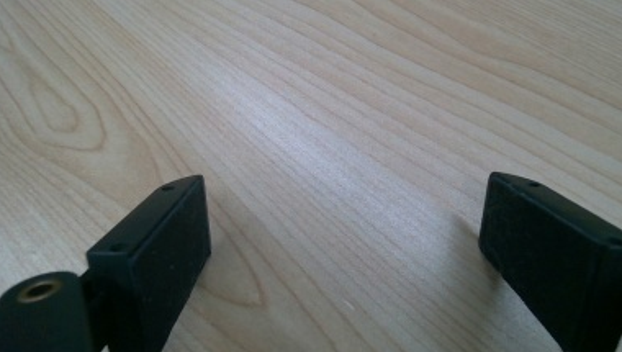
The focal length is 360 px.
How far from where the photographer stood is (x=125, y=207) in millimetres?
111

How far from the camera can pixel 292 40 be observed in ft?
0.470

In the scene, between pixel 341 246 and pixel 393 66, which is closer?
pixel 341 246

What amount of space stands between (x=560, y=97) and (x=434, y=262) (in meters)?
0.085

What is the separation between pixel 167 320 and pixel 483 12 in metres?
0.165

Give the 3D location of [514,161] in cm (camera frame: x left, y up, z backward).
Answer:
(-6.9, 0.5, -11.9)

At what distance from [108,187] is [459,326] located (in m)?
0.112

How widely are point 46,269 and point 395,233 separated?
0.332 feet

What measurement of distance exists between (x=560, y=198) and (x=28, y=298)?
0.097 m

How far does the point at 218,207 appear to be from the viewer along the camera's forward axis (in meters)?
0.111

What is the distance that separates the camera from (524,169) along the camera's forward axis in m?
0.118

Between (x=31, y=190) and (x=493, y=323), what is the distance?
0.469ft

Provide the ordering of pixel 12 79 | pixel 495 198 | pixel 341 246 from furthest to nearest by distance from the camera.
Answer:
pixel 12 79 > pixel 341 246 > pixel 495 198

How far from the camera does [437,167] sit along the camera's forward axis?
0.117 m

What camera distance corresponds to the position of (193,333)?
0.310 ft

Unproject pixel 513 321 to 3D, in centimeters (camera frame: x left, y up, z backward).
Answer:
(-5.5, -3.9, -9.6)

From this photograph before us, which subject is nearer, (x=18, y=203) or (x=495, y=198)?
(x=495, y=198)

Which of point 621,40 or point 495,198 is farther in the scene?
point 621,40

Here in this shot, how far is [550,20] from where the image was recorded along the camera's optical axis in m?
0.150

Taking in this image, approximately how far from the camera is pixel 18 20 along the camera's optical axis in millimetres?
148

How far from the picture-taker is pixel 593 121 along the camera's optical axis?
0.126 m

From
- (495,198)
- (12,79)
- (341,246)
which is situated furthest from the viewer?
(12,79)

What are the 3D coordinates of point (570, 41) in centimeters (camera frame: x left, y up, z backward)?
(-10.8, 5.6, -14.4)
